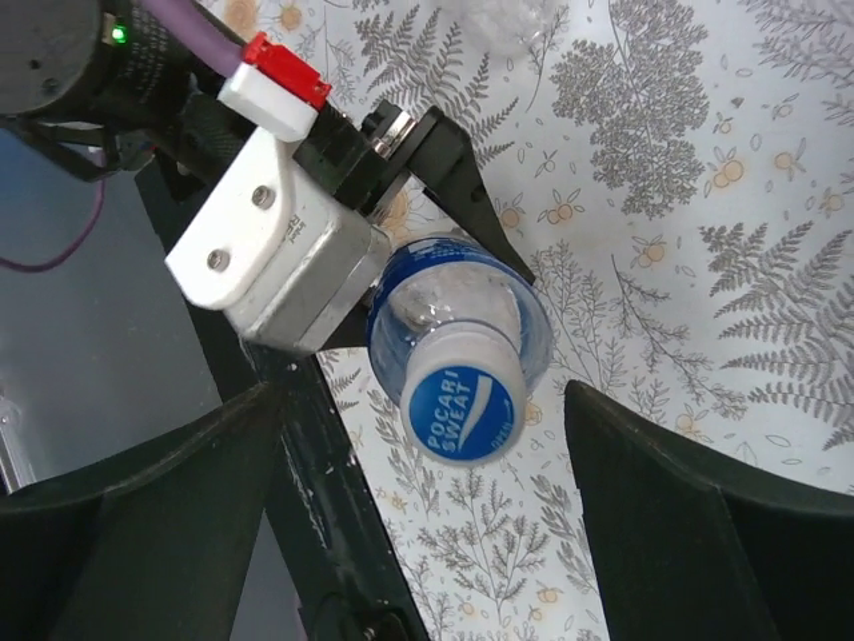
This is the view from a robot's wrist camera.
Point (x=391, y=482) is 0.0 inches above the table.
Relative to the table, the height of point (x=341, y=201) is 9.4 inches.
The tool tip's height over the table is 8.6 inches.
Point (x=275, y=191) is 9.7 inches above the table.
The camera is 13.7 inches above the table.
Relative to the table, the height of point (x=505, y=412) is 9.3 inches.
